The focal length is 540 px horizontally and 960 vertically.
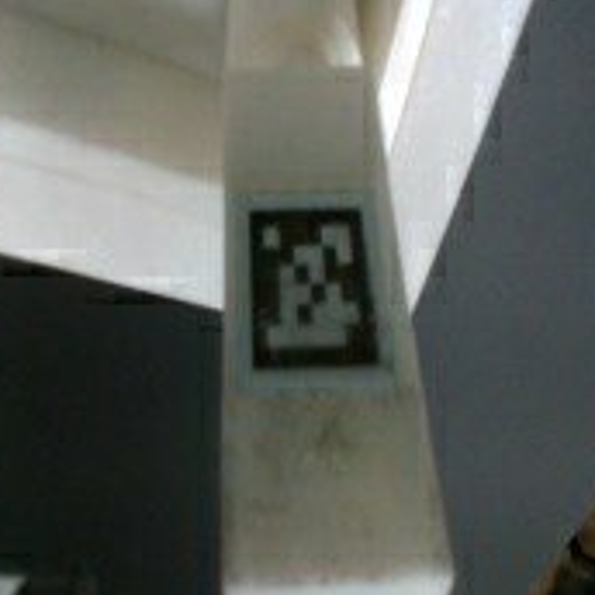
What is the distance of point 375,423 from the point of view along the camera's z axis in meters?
0.081

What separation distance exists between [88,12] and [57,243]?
3.5cm

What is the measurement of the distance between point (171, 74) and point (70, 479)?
0.139m

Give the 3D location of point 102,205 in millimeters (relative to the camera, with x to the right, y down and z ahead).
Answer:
(-49, -13, 137)

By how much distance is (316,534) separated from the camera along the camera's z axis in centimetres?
7.5

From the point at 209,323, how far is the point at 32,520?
12.1cm

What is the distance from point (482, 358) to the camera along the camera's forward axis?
0.712 feet

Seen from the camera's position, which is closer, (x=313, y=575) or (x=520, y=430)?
(x=313, y=575)

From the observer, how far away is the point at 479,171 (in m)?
0.176

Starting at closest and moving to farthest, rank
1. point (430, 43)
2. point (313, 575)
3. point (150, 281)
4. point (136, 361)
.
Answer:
point (313, 575) → point (430, 43) → point (150, 281) → point (136, 361)

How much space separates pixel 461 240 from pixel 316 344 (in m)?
0.117

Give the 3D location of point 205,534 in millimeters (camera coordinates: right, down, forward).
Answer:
(-45, 66, 268)

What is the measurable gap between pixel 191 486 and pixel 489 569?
0.535 feet

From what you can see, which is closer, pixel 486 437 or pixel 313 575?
pixel 313 575

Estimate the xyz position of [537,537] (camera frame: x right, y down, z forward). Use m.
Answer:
(0.124, 0.070, 0.284)

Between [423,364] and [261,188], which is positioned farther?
[423,364]

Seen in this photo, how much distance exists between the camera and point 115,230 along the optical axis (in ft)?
0.463

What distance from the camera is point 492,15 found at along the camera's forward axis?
119 mm

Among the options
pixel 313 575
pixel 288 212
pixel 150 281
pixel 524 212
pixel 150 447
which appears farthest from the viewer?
pixel 150 447

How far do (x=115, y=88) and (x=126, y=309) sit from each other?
0.065 meters

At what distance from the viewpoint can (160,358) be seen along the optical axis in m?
0.209

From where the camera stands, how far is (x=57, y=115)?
0.134 meters

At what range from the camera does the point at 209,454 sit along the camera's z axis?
239mm
